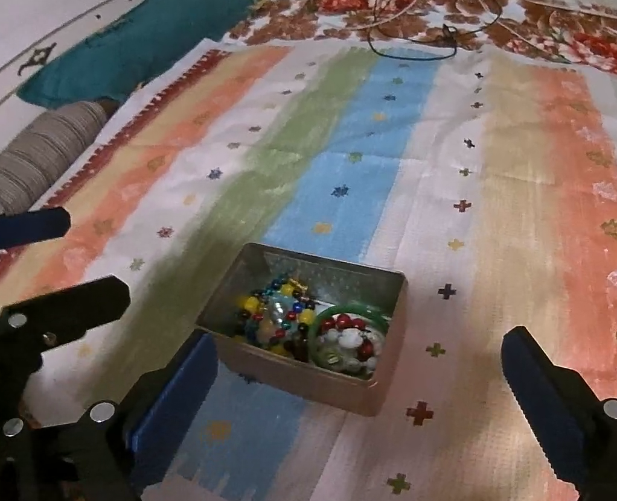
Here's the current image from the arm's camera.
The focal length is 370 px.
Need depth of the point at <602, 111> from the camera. 17.5 inches.
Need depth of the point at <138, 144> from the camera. 24.3 inches.
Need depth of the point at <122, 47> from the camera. 29.5 inches.
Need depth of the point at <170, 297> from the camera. 14.4 inches.
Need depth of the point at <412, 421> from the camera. 9.6 inches.
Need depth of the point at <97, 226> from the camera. 18.8 inches.
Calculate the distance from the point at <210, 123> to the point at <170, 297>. 13.9 inches.
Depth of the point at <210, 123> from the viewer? 23.6 inches.
